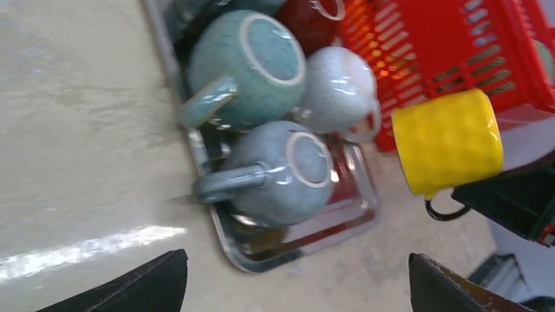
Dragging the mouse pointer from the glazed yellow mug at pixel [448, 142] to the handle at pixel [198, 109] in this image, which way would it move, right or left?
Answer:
left
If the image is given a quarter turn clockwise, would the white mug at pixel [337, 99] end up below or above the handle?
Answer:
below
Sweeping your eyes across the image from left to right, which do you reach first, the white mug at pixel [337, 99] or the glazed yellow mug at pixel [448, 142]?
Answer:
the white mug
